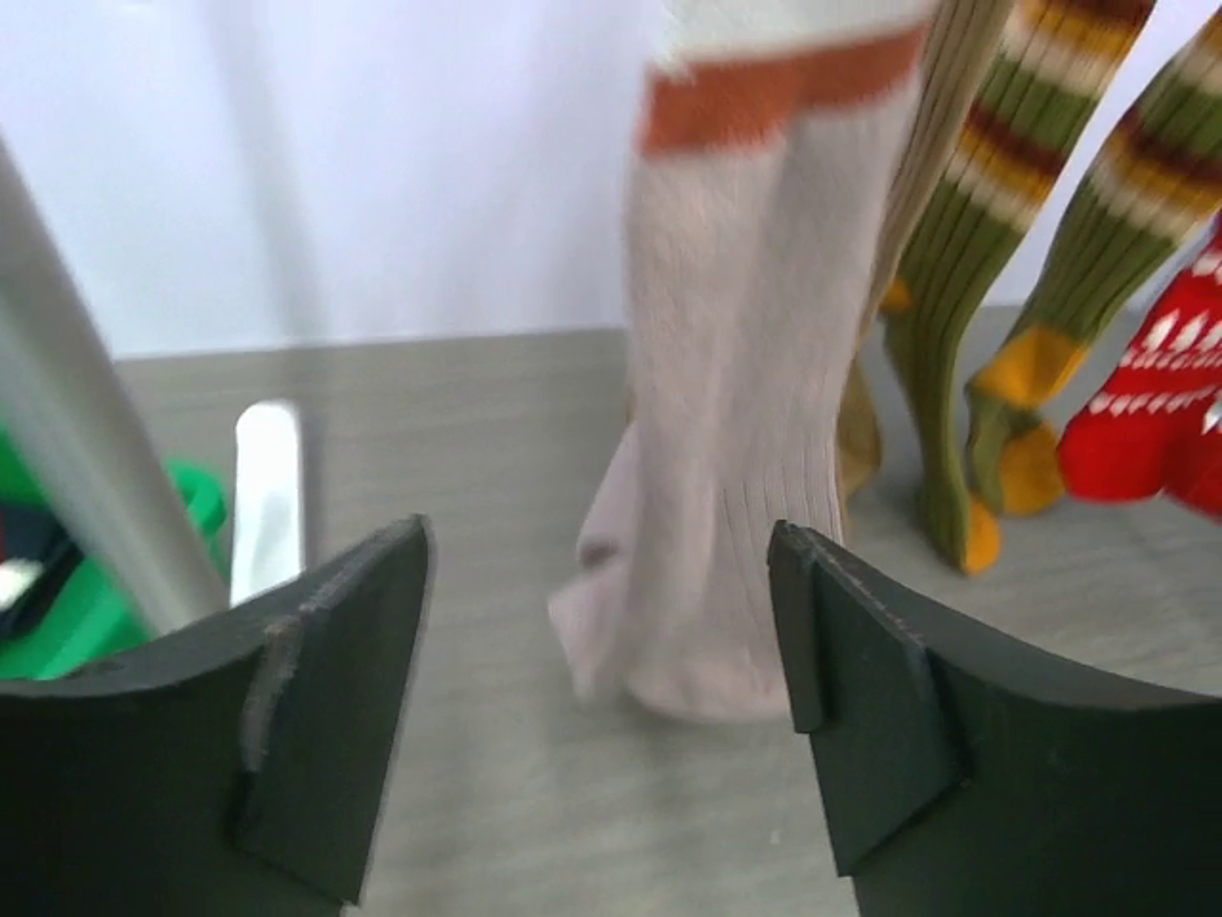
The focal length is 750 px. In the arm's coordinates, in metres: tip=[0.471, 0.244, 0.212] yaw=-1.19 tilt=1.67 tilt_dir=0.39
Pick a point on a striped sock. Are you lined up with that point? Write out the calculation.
Striped sock: pixel (1148, 195)
Going straight down, the gripper lands at: (583, 863)
Offset right in the image ~ 0.196 m
Offset up in the image ~ 0.167 m
Image right, in the arm's axes = (cos(yaw), sin(yaw)) = (cos(-1.19), sin(-1.19)) = (0.372, -0.928)
Image up, in the arm's axes = (-sin(yaw), cos(yaw)) = (0.928, 0.372)
Move = offset right * image right + offset up * image up = 0.196 * (0.372, -0.928) + 0.167 * (0.928, 0.372) = (0.228, -0.120) m
Goal = tip + move = (0.471, 0.244) + (0.228, -0.120) = (0.699, 0.124) m
Length of the move = sqrt(0.228**2 + (-0.120)**2) = 0.258 m
Lined up (within 0.02 m)? 0.258 >= 0.02, so no
